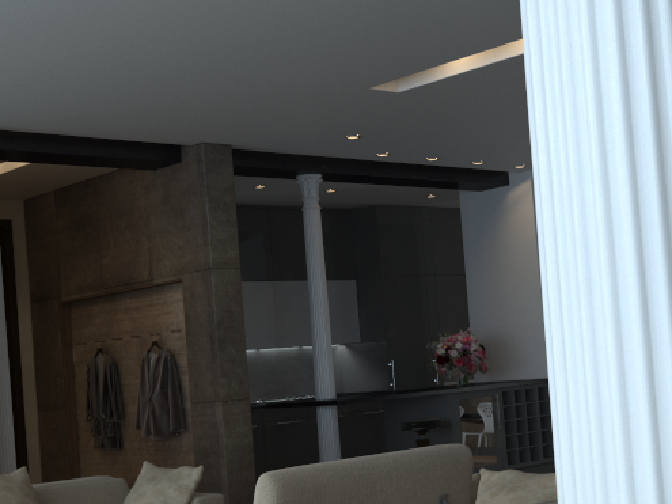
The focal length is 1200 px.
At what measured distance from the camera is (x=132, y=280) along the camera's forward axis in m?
10.1

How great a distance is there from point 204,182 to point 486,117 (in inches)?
86.6

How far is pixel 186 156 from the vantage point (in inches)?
373

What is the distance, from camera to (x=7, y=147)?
339 inches

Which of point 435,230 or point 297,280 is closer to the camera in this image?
point 297,280

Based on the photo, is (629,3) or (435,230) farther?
(435,230)

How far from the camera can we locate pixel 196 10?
19.7 feet

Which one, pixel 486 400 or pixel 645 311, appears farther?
pixel 486 400

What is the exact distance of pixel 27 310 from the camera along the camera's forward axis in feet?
37.4

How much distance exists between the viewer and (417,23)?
21.2 ft

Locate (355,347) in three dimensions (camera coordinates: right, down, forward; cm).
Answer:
(22, 109, 1381)

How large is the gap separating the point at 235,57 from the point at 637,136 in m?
6.15

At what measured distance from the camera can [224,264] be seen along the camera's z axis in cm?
931

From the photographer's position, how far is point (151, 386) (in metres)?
9.85

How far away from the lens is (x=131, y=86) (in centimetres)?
744

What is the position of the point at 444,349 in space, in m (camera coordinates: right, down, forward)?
(1.03, 0.92, 11.31)

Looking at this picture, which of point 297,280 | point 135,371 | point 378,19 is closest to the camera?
point 378,19

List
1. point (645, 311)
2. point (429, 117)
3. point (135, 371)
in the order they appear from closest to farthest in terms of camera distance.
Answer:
point (645, 311) → point (429, 117) → point (135, 371)

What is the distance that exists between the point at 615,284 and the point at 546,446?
11.1 m

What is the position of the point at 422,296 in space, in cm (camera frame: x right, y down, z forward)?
(100, 52, 1385)

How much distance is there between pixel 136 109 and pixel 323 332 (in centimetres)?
310

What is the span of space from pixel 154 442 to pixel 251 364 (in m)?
3.18

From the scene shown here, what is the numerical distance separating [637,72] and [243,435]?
850 centimetres
